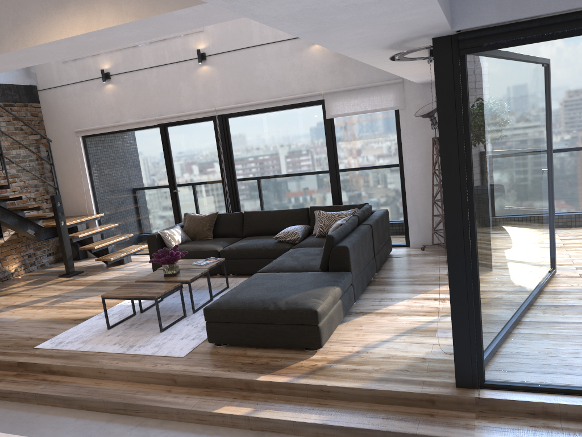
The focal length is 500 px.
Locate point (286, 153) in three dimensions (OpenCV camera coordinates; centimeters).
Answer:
(-7, -102, 709)

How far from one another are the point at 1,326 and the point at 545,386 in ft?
17.2

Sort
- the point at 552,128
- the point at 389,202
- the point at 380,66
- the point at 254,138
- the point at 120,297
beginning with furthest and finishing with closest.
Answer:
the point at 254,138 → the point at 389,202 → the point at 120,297 → the point at 380,66 → the point at 552,128

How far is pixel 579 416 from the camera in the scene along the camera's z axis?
2767 mm

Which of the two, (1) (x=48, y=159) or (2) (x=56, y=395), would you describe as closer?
(2) (x=56, y=395)

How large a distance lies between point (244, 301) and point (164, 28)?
2234 millimetres

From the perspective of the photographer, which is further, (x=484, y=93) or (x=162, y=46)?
(x=162, y=46)

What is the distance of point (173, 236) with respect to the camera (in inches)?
263

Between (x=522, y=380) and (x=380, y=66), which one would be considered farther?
(x=380, y=66)

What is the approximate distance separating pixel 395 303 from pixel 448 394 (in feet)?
5.45

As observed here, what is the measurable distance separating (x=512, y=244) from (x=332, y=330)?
1.68 metres

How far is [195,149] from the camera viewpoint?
299 inches

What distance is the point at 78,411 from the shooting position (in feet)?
12.4

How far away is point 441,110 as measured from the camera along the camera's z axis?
2786 millimetres

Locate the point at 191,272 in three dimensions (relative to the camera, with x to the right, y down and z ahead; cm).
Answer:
(-104, 49, 526)

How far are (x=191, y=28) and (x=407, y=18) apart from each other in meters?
1.10

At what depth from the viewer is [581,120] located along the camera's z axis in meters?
2.59

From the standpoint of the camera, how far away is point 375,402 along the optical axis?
320 centimetres

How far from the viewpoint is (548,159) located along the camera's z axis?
2.68 m

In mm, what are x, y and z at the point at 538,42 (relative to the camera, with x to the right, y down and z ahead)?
(1227, -910, 2498)

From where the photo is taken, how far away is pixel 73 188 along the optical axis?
852 cm

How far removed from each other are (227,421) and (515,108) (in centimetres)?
258

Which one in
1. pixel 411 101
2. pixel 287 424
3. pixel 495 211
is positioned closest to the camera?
pixel 495 211
